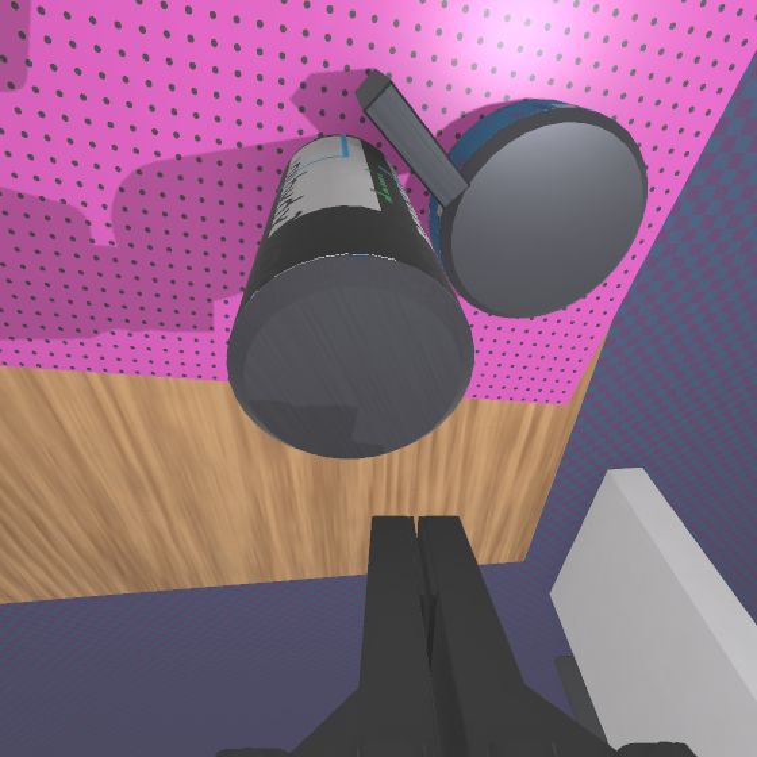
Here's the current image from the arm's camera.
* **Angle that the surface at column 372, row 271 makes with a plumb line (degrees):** 45°
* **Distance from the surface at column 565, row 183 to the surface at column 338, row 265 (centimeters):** 13 cm
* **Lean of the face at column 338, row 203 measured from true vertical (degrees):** 0°
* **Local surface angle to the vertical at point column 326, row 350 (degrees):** 90°
